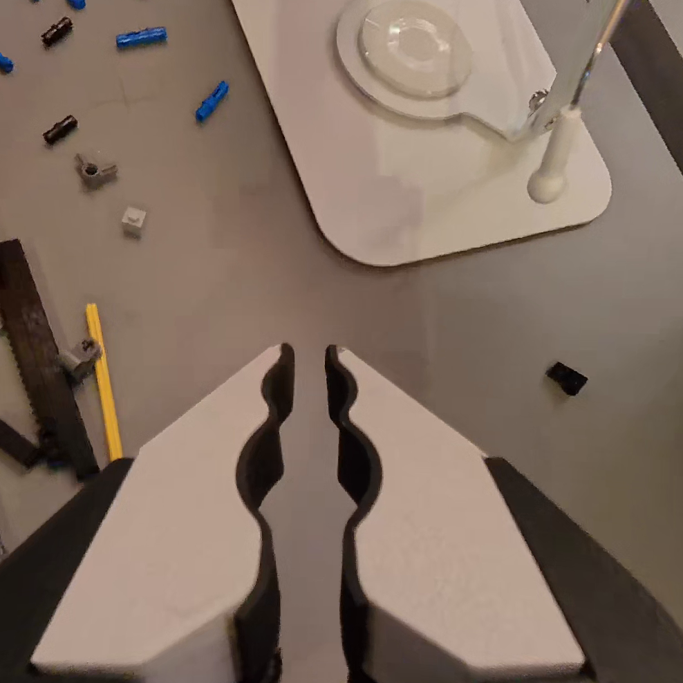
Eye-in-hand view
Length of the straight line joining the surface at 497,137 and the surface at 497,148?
0.7 centimeters
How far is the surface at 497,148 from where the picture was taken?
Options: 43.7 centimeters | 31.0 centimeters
31.0 centimeters
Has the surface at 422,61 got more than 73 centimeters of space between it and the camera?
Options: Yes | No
No
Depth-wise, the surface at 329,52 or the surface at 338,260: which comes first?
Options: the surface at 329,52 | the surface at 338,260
the surface at 338,260
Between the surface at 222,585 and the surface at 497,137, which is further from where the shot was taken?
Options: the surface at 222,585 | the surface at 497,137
the surface at 497,137
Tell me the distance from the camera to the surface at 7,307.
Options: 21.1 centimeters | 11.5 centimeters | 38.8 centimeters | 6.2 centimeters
21.1 centimeters
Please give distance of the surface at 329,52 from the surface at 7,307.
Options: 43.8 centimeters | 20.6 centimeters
20.6 centimeters
